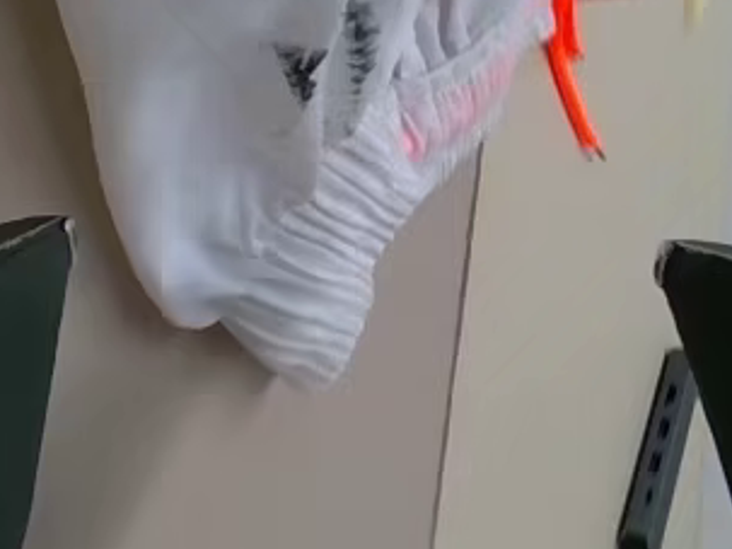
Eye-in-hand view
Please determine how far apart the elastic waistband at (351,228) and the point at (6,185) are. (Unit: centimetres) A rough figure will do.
Best guess: 5cm.
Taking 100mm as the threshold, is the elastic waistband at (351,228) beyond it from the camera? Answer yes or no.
yes
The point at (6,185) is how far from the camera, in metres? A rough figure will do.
I'd say 0.11m.
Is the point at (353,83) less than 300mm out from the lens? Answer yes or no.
yes
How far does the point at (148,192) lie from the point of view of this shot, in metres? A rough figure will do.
Roughly 0.11m.
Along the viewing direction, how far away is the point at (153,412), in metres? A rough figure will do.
The camera is 0.14m from the point at (153,412).
